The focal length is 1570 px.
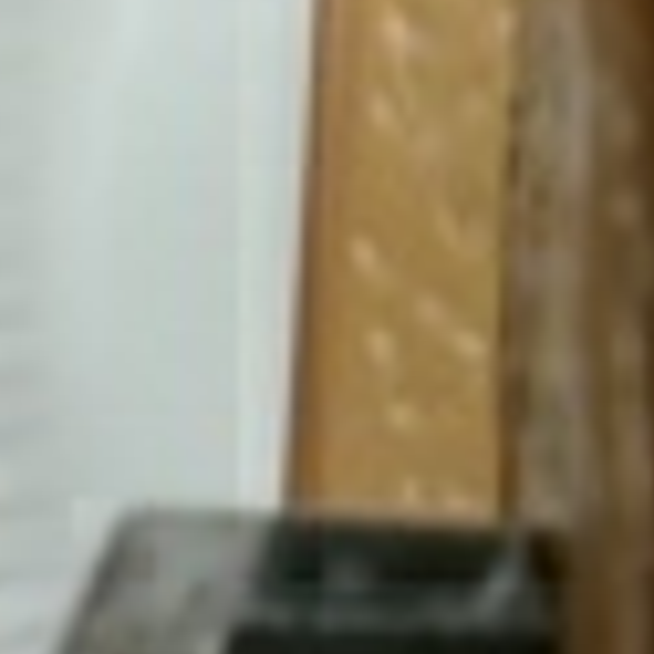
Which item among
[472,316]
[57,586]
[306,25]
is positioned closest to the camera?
[472,316]

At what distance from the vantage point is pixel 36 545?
188 millimetres

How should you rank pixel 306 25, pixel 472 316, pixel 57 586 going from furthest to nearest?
pixel 57 586 > pixel 306 25 > pixel 472 316

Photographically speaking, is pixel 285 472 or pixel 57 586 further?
pixel 57 586

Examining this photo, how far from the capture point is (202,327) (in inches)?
6.78

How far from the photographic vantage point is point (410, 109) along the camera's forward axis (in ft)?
0.397

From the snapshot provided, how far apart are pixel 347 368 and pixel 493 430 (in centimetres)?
1.4

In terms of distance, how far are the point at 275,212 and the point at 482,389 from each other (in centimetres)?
4.8

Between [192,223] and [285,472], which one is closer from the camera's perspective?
[285,472]

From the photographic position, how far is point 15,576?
0.189m

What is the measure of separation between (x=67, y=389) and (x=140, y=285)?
0.017m

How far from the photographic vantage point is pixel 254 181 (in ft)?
0.536

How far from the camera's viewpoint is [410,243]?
0.404 ft

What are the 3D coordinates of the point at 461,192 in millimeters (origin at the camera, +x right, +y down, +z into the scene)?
(10, -10, 119)

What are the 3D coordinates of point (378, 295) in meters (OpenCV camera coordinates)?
(0.004, -0.002, 0.126)

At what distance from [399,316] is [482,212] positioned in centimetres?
1.2

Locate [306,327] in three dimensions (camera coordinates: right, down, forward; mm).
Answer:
(-2, 0, 131)

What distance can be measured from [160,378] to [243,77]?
3.6 centimetres

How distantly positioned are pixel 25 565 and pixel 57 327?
2.9 cm

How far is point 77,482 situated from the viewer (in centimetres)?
18.6

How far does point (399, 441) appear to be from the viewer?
12.7cm

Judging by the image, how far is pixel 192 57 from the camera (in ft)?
0.538
